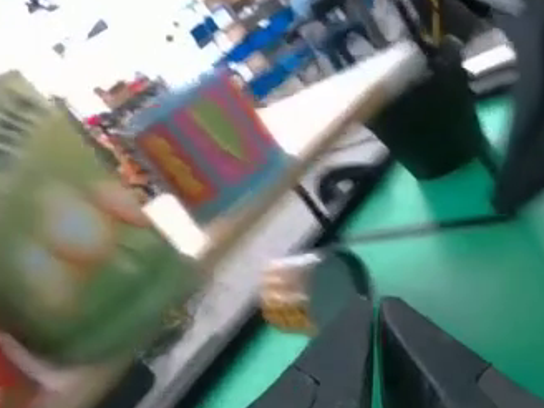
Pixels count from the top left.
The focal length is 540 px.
Between the point at column 181, row 53 and the point at column 40, row 193, how far is it in metres? 5.330
How far does the point at column 77, row 67 lie from the point of view of this shot in metres? 5.016
Looking at this photo, what's the depth of the point at column 105, row 334 in metres? 0.203
Could you estimate how far the point at column 302, row 301 is from the camera in metres? 0.366
How far does the camera sit from the point at column 181, row 53 in metres? 5.276
Does the point at column 526, row 397 or the point at column 65, row 67 sit farther from the camera? point at column 65, row 67
